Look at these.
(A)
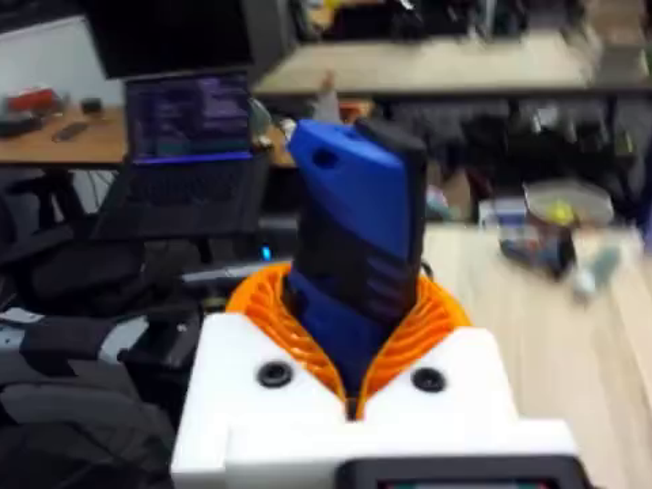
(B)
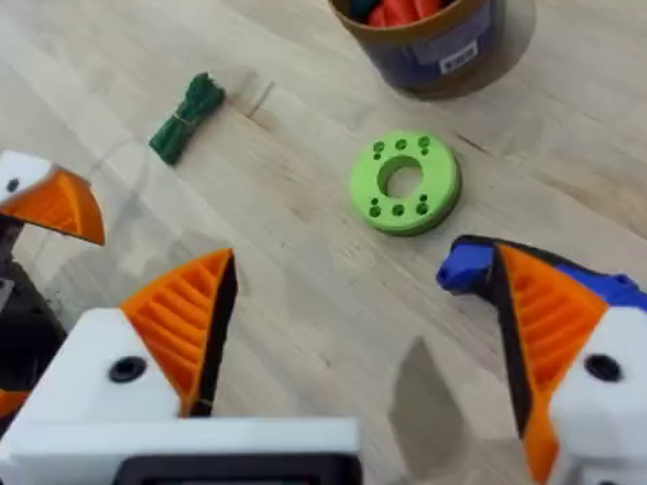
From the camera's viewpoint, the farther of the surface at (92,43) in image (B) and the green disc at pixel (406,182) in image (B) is the surface at (92,43) in image (B).
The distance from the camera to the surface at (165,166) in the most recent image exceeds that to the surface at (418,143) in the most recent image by 14.0 centimetres.
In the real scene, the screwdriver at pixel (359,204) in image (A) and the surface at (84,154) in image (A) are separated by 177.8 centimetres, point to point.
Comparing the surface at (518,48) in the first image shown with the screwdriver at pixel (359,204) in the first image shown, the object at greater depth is the surface at (518,48) in the first image shown.
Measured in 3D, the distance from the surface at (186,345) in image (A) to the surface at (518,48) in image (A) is 244.4 centimetres.
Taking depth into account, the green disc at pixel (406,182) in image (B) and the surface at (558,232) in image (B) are 12.4 centimetres apart.
